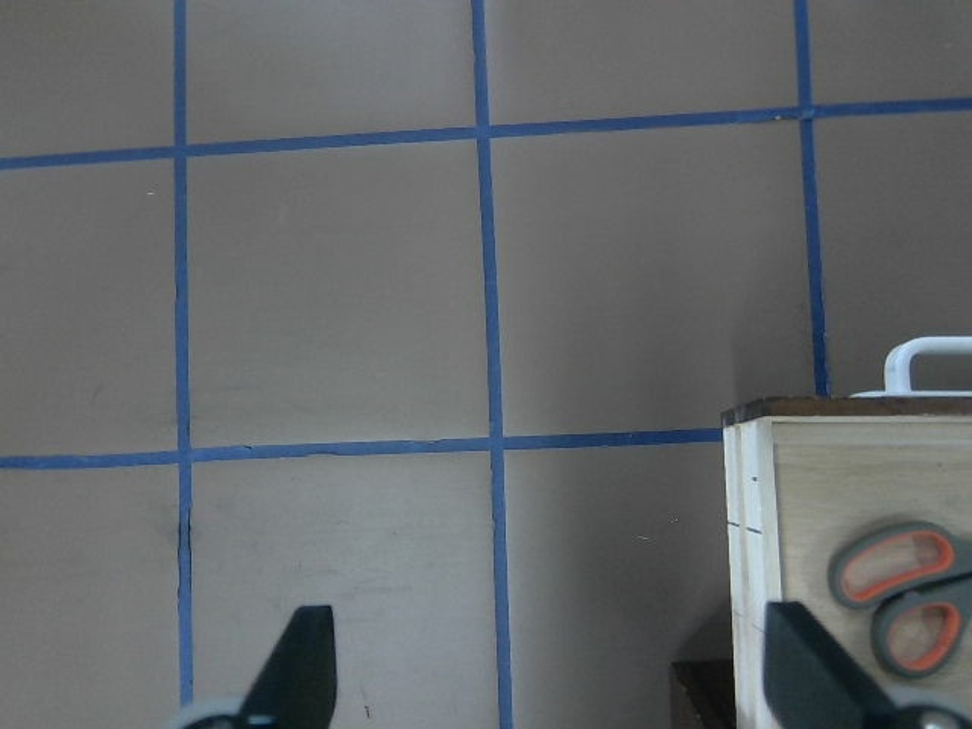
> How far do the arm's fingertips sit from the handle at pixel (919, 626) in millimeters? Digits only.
331
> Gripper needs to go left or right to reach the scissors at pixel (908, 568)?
right
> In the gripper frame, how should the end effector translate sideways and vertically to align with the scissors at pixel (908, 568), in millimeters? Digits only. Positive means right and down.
[220, 78]
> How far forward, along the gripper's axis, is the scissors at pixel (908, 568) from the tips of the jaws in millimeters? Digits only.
221
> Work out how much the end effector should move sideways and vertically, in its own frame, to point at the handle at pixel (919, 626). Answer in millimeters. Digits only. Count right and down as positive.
[225, 110]
